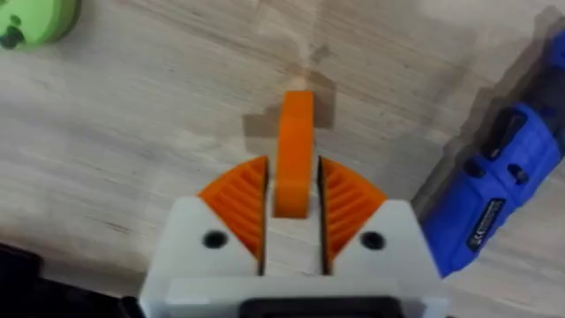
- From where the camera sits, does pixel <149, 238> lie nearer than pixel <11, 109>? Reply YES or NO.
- NO
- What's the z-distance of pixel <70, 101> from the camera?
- About 246 mm
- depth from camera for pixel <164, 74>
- About 233 mm
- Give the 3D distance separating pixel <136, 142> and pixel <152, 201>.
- About 61 mm
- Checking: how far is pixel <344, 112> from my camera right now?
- About 246 mm
